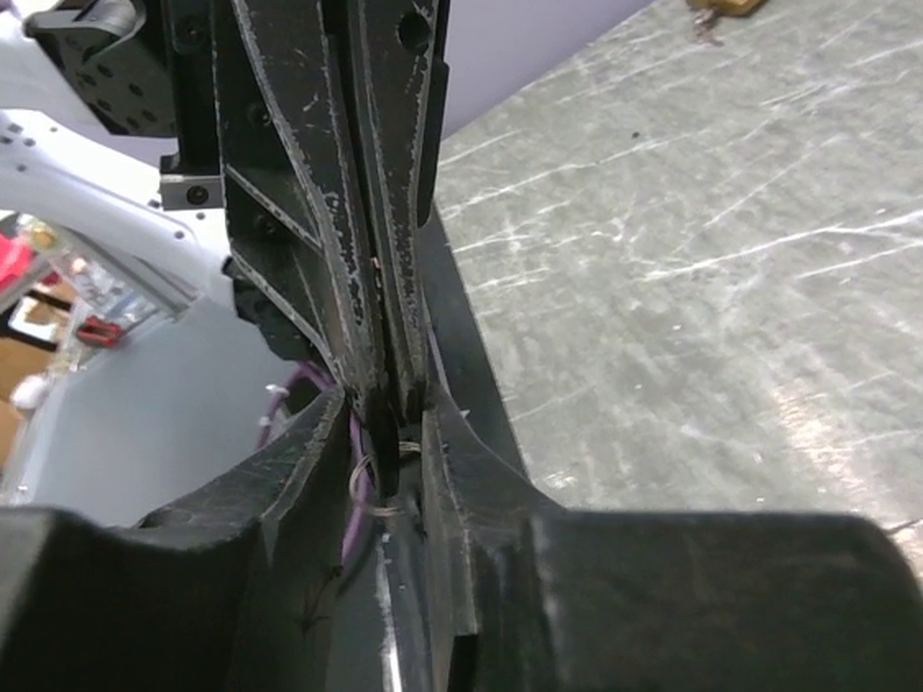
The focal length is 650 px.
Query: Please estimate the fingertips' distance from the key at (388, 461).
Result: 1.7 centimetres
